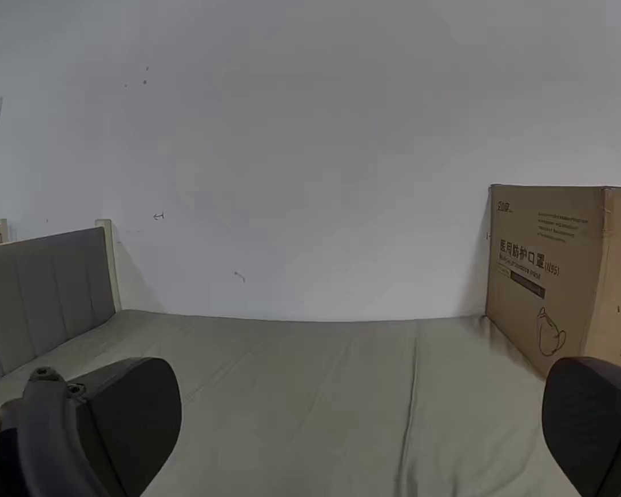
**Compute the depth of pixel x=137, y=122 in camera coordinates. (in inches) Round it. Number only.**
45

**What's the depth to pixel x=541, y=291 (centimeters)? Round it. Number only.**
71

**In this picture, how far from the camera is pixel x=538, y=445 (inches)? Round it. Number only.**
17

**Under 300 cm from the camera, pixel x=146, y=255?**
yes

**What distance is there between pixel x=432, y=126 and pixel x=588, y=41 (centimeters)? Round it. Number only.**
88

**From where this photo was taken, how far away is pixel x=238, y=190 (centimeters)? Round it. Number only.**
115

